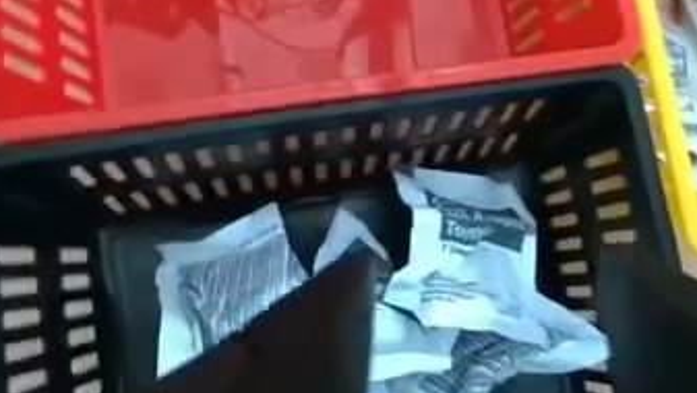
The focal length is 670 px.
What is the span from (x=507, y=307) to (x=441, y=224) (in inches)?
1.19

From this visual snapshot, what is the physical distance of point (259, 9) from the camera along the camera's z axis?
0.206m

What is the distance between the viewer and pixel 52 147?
14.5 centimetres

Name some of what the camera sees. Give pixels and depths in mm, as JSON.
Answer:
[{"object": "black tray", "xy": [27, 224], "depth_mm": 162}]

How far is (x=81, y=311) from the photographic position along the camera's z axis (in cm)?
18.1

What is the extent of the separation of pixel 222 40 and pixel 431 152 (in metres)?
0.073

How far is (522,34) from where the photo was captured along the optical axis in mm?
199

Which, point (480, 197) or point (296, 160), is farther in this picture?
point (480, 197)

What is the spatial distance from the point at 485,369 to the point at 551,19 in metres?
0.099

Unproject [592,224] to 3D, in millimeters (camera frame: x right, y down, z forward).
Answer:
(66, 8, 175)

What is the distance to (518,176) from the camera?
201mm

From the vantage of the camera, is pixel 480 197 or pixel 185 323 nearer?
pixel 185 323

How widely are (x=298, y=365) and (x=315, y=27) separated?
0.506ft

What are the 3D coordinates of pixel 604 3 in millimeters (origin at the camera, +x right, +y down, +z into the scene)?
(64, -48, 159)

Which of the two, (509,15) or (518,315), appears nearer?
(518,315)

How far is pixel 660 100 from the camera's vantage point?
15.3 centimetres

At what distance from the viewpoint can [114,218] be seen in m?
0.189

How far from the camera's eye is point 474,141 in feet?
0.597
